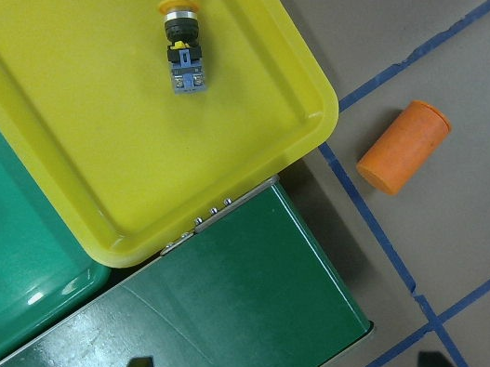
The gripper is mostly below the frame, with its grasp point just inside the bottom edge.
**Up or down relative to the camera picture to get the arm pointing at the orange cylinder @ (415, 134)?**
up

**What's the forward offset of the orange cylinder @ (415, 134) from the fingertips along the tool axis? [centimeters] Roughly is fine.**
24

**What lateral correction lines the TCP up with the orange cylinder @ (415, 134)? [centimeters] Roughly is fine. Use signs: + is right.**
13

